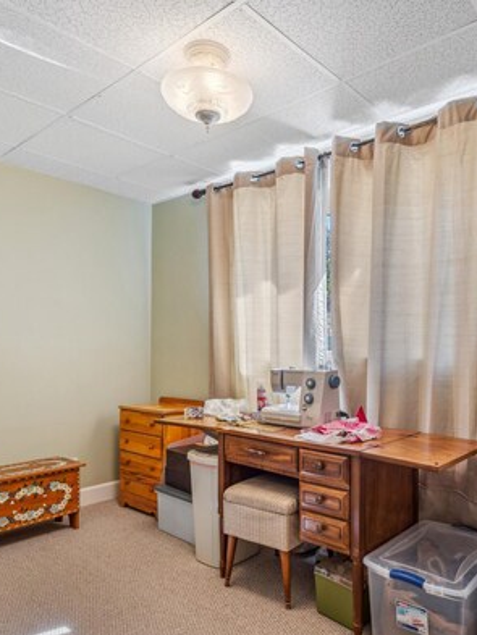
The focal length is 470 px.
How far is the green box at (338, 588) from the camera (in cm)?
213.7
